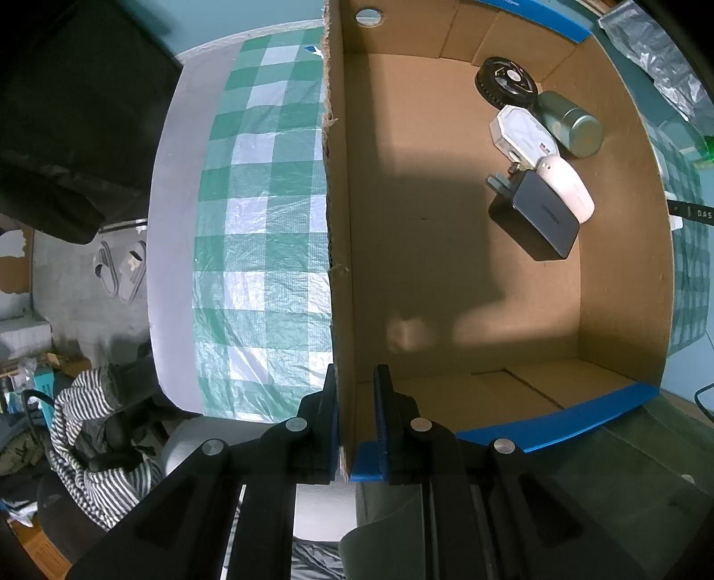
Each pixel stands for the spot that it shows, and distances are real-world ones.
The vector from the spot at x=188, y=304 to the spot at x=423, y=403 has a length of 200 millimeters.
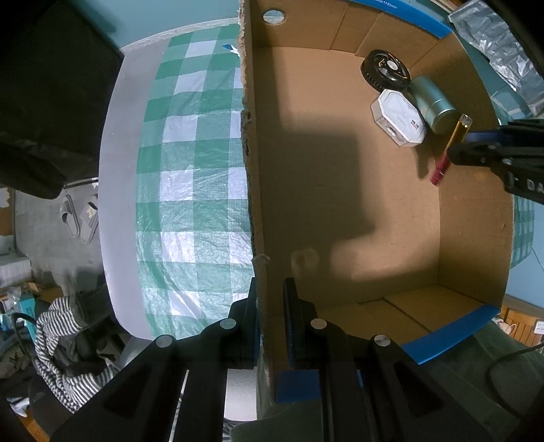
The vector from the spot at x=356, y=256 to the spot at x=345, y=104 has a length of 159 millimeters.
